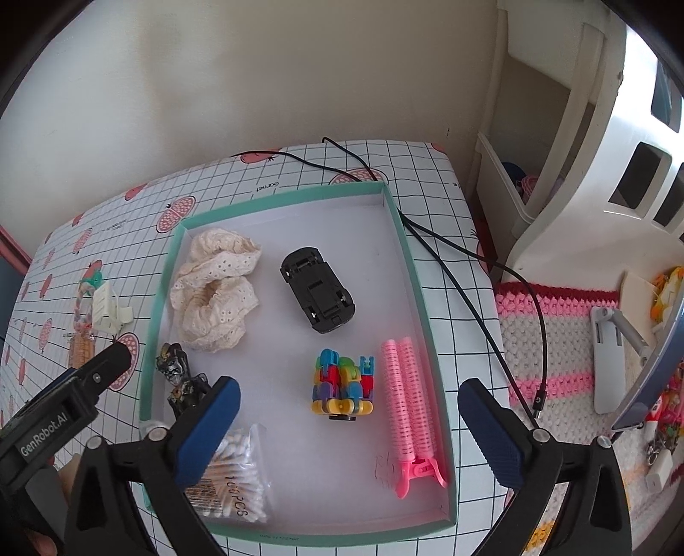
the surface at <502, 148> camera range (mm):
333
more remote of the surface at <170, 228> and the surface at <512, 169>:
surface at <512, 169>
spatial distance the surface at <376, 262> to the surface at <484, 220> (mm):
314
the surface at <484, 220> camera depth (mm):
418
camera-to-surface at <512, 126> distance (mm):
296
